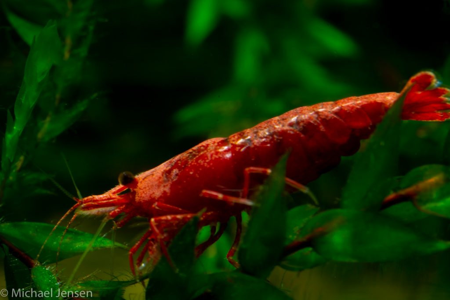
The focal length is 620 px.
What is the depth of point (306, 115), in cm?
4.2
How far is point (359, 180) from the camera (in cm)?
3.3
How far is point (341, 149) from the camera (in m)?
0.042
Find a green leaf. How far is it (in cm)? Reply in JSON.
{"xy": [266, 226], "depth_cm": 3.2}
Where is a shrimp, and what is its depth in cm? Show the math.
Location: (247, 158)
Opposite edges: (77, 215), (444, 88)
Size in the image = sqrt((444 - 77)**2 + (215 - 88)**2) = 388 px
True size ~ 2.6 cm
Distance = focal length * true size / size in the image = 620 * 2.6 / 388 = 4.2 cm
